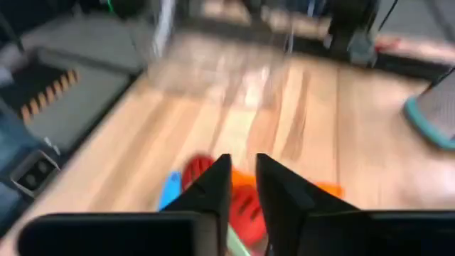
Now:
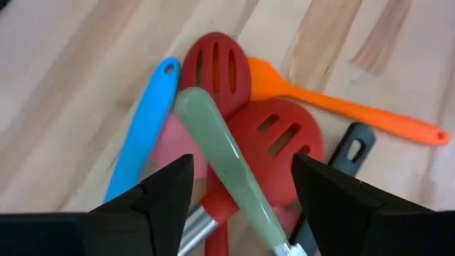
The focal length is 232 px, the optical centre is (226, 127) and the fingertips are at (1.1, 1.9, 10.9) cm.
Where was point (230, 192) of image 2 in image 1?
[226, 244]
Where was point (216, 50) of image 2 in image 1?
[200, 163]
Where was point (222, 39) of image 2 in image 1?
[202, 156]
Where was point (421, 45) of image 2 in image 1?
[317, 139]
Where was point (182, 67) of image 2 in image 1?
[182, 175]
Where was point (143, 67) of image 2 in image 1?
[158, 179]
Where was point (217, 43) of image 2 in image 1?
[200, 159]
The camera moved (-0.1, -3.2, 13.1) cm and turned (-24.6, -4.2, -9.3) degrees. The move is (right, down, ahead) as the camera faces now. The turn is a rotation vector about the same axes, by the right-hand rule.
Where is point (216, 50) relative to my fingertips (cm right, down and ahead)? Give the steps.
Same point in image 1: (200, 163)
Lens distortion: small
Corrected for the turn = (200, 163) rotated by (24.6, 4.2, 9.3) degrees = (220, 58)
Parallax in y = 58 − 50 = 8 px, too small to triangulate
Depth ≈ 18.0 cm
Right of the camera = (x − centre x) × depth / focal length = (216 − 226) × 18.0 / 232 = -0.8 cm
Down from the camera = (y − centre y) × depth / focal length = (50 − 127) × 18.0 / 232 = -6.0 cm
Offset = (right, down, depth) − fingertips = (-0.8, -6.0, 18.0) − (1.1, 1.9, 10.9) = (-1.9, -7.9, 7.1) cm
Would closing now pinch that exact spot? no
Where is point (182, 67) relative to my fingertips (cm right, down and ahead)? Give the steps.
Same point in image 1: (182, 175)
Lens distortion: small
Corrected for the turn = (182, 175) rotated by (24.6, 4.2, 9.3) degrees = (200, 68)
Parallax in x = 200 − 182 = 18 px
Pixels from centre = 200 − 226 = -26 px
Depth = (focal length × move right − pixels from centre × move ahead) / parallax = (232 × (-0.1) − (-26) × 13.1) / 18 = (-23.2 − (-340.6)) / 18 = 317.4 / 18 = 17.6 cm
Right of the camera = (x − centre x) × depth / focal length = (182 − 226) × 17.6 / 232 = -3.3 cm
Down from the camera = (y − centre y) × depth / focal length = (67 − 127) × 17.6 / 232 = -4.6 cm
Offset = (right, down, depth) − fingertips = (-3.3, -4.6, 17.6) − (1.1, 1.9, 10.9) = (-4.4, -6.5, 6.7) cm
Would closing now pinch that exact spot? no
